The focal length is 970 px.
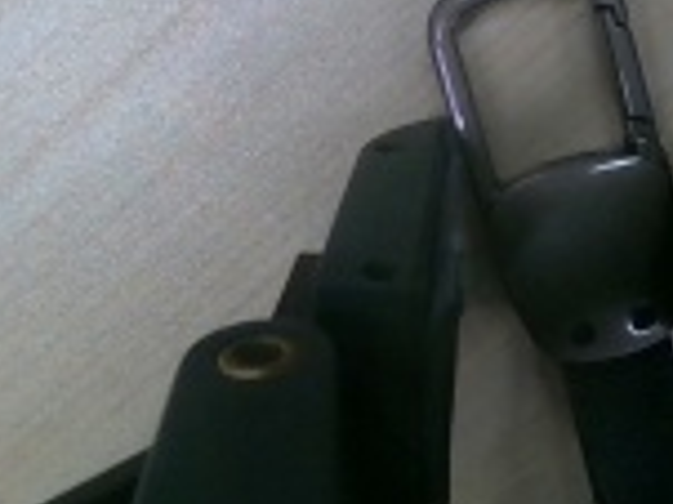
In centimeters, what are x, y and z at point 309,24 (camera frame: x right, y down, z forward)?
(-0.3, -2.5, 10.6)

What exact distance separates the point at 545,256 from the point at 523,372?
2.9cm

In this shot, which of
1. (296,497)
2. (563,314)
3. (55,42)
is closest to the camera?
(296,497)

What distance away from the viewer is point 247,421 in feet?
0.212

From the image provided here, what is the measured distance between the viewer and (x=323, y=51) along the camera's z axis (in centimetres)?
10.6

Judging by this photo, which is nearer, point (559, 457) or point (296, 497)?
point (296, 497)

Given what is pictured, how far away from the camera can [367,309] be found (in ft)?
0.233

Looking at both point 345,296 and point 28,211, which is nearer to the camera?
point 345,296

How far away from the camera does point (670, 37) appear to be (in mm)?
102

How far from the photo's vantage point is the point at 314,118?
108 millimetres

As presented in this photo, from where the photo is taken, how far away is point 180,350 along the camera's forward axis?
117 mm

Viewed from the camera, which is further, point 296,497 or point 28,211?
point 28,211

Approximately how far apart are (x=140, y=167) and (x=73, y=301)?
17mm

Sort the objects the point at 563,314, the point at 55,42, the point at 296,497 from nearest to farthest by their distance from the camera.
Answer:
the point at 296,497 < the point at 563,314 < the point at 55,42

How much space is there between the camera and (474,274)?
0.314 feet

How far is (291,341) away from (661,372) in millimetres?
37

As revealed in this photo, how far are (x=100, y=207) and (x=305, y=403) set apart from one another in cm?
5.5

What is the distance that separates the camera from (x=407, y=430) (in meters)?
0.073

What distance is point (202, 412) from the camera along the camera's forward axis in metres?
0.065

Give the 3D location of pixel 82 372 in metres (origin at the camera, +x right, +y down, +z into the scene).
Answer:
(-0.028, 0.013, 0.118)

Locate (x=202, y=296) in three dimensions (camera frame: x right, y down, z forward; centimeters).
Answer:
(-1.5, 0.5, 11.5)

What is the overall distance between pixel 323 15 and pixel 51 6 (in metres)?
0.029
